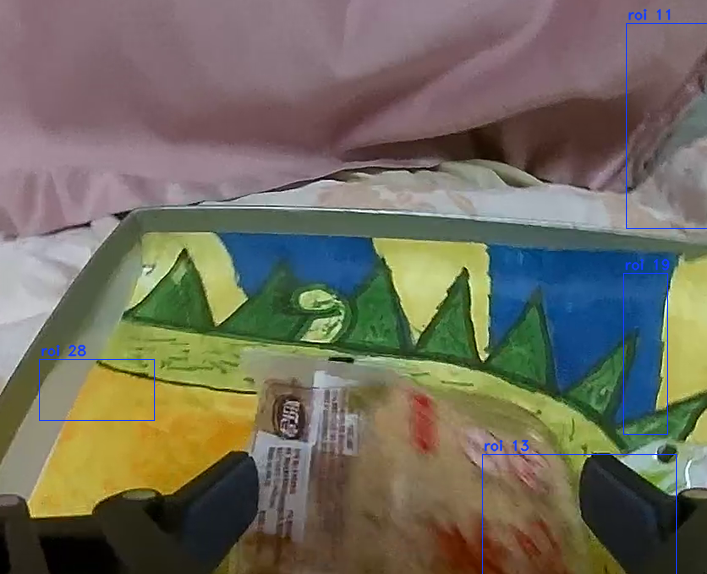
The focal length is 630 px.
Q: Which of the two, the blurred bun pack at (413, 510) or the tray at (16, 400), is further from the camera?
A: the tray
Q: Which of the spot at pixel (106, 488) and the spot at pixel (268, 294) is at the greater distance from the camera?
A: the spot at pixel (268, 294)
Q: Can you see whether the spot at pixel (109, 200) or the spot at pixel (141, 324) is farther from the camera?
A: the spot at pixel (109, 200)
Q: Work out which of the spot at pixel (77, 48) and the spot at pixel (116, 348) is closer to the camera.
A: the spot at pixel (116, 348)
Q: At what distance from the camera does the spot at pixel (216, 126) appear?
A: ~44.4 cm
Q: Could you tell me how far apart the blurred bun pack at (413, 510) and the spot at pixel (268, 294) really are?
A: ~15.6 cm
